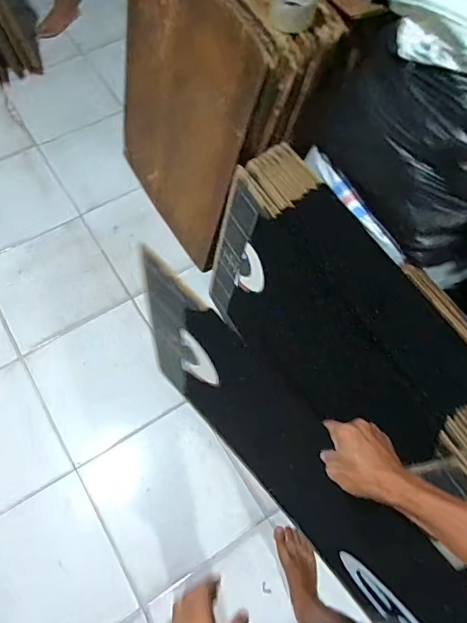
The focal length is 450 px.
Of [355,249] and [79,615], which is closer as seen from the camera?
[355,249]

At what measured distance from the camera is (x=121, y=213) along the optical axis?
1673 mm

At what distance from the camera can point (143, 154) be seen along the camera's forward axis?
154.6 centimetres

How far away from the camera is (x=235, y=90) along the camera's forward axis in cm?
103.2

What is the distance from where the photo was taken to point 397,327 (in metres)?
0.918

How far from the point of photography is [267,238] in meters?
1.034

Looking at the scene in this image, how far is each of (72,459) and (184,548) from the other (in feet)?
1.348

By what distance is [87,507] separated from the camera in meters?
1.257

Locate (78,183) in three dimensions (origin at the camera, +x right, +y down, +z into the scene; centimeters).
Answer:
(-62.3, -51.3, 174.8)

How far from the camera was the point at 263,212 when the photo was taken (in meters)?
0.993

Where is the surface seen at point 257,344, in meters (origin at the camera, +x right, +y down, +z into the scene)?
(0.066, 0.093, 1.262)

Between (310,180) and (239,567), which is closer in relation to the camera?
(310,180)

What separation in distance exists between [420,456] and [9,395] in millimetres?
1137

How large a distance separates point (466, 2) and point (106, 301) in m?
1.213

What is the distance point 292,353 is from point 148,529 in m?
0.663

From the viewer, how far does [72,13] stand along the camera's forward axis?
2.282 metres

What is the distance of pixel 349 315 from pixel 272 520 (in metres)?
0.673

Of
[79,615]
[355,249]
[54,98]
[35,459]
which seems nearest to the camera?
[355,249]

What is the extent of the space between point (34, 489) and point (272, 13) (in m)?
1.350

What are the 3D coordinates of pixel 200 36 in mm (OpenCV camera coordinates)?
(-80, -651, 1050)

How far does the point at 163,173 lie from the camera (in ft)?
4.830

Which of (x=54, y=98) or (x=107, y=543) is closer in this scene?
(x=107, y=543)

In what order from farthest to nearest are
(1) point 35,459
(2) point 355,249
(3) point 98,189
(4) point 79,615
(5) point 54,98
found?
(5) point 54,98
(3) point 98,189
(1) point 35,459
(4) point 79,615
(2) point 355,249
